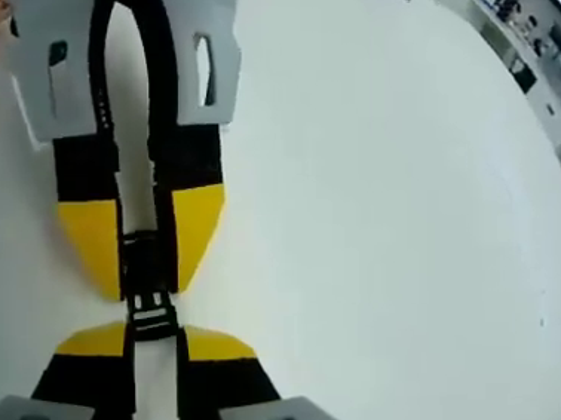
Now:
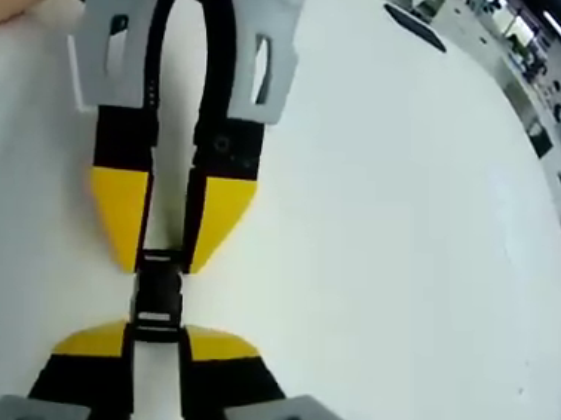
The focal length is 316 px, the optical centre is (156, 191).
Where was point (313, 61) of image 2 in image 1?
[272, 32]
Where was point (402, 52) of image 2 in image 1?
[366, 9]
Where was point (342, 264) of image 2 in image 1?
[325, 227]
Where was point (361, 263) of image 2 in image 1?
[346, 223]
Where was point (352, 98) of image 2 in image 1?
[316, 61]
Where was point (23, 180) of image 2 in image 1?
[0, 194]
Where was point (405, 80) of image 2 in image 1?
[371, 36]
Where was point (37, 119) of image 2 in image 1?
[7, 134]
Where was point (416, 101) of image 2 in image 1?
[385, 54]
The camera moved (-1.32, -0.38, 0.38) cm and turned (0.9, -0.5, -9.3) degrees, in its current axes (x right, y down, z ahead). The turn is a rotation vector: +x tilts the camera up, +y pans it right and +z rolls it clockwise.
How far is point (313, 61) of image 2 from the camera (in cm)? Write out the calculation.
Same point in image 1: (272, 32)
Lens distortion: too large to triangulate
Depth by eye ≈ 23.4 cm
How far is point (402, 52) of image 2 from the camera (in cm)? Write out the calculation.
Same point in image 1: (366, 9)
Lens distortion: too large to triangulate
Depth by eye ≈ 29.5 cm
